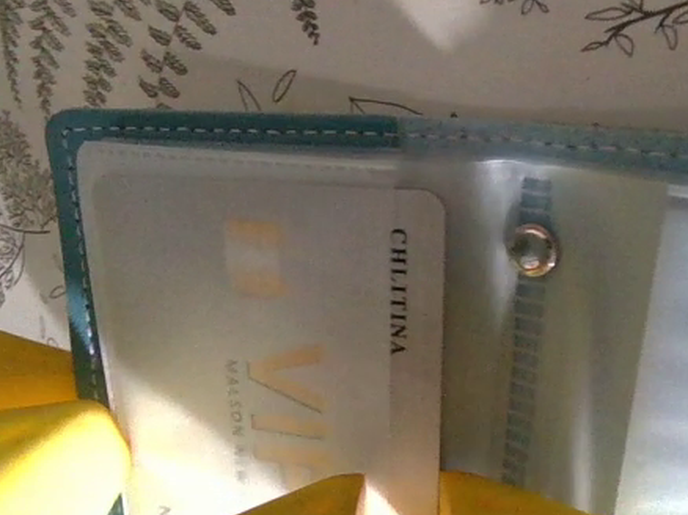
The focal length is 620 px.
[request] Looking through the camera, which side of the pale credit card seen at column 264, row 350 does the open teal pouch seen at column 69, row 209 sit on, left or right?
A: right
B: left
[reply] B: left
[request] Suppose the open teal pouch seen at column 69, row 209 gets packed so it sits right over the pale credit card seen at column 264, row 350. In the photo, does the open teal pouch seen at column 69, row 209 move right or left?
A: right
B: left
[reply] A: right
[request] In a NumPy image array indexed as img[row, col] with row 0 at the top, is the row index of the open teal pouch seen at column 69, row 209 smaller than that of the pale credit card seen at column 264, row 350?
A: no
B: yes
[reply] B: yes
